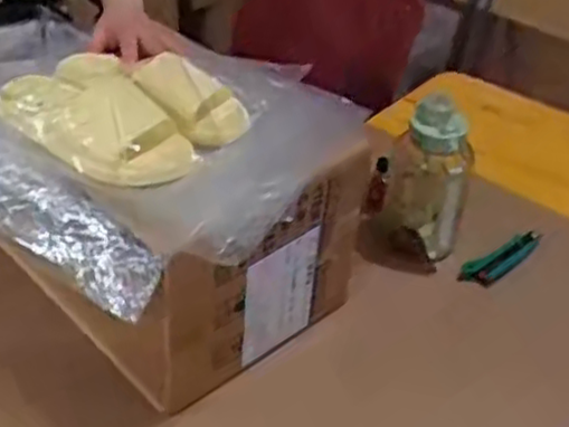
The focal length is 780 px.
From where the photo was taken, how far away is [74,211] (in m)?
0.731

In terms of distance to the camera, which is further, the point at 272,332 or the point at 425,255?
the point at 425,255

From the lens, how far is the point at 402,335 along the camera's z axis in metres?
0.995

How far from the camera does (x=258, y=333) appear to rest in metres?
0.849

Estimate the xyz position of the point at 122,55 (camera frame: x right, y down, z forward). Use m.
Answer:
(-0.182, -0.177, 0.872)

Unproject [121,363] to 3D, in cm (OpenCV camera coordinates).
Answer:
(-17.8, 16.4, 84.7)

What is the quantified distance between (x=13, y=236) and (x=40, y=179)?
60mm

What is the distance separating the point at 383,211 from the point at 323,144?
10.80 inches

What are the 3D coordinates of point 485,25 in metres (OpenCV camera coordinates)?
(0.488, -0.457, 1.906)

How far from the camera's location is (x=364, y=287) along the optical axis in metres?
0.963

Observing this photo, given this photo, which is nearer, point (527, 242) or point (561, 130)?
point (527, 242)

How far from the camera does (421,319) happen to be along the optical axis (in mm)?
1010

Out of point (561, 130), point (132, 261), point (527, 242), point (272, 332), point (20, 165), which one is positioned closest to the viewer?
point (132, 261)

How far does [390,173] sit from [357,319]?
7.51 inches

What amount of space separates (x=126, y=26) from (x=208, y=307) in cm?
36.6

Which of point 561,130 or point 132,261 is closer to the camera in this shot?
point 132,261

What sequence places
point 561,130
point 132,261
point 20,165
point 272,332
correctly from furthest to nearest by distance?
point 561,130, point 272,332, point 20,165, point 132,261

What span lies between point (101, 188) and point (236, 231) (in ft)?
0.440

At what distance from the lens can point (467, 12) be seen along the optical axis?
77.00 inches

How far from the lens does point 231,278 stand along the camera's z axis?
0.751 m

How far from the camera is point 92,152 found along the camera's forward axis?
2.371 ft

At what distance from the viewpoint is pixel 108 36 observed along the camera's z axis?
2.910ft

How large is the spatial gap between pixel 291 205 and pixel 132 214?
152 millimetres
